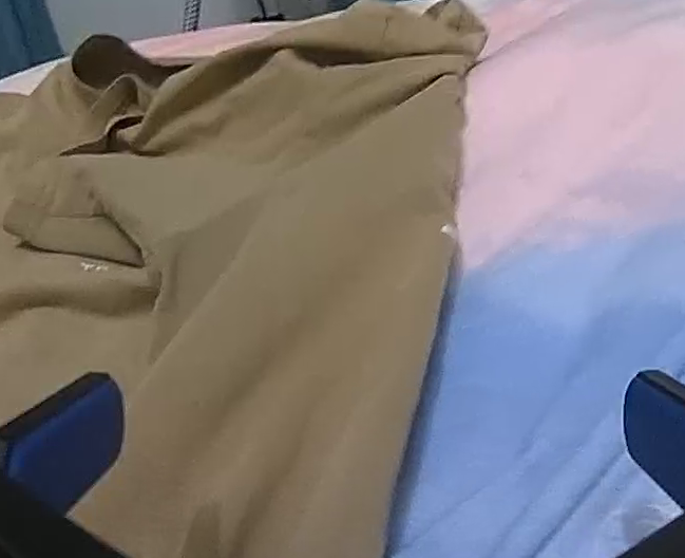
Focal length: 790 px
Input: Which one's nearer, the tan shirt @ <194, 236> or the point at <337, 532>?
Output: point at <337, 532>
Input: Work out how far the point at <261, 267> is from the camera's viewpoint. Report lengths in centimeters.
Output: 29.0
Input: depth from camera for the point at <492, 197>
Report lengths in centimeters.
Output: 34.4
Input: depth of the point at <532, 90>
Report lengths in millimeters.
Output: 405
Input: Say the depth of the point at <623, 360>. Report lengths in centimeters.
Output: 24.3
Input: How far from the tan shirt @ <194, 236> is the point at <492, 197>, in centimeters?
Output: 13.1
